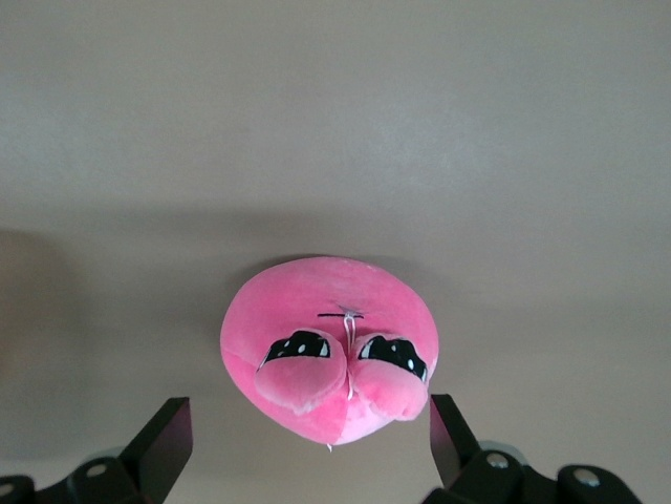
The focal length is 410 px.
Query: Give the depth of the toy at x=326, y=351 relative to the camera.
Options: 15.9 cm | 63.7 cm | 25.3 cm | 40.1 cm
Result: 25.3 cm
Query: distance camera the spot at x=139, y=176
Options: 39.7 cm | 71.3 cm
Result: 39.7 cm
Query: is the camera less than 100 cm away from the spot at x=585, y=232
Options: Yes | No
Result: Yes
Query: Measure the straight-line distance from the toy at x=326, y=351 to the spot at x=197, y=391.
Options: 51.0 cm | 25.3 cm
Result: 25.3 cm
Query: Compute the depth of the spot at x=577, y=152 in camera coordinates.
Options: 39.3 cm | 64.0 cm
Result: 39.3 cm
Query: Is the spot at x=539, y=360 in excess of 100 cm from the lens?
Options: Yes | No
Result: No
